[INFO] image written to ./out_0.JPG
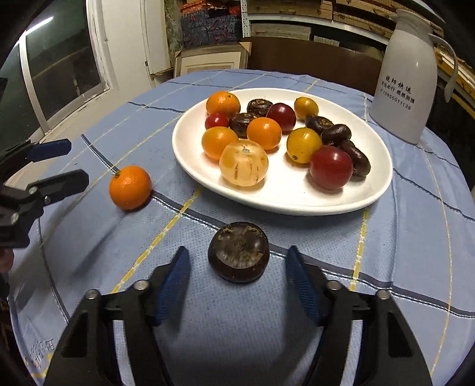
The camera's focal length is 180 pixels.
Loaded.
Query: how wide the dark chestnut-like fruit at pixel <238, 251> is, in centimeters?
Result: Roughly 4.1 centimetres.
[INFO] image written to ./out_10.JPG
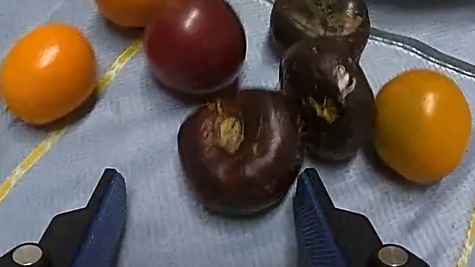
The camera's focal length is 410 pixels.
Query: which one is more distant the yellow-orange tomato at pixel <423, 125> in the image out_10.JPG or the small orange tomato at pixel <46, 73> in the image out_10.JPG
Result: The small orange tomato.
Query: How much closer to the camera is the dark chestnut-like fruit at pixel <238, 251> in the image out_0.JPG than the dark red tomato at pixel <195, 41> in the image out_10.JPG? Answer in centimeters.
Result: 2.3 centimetres.
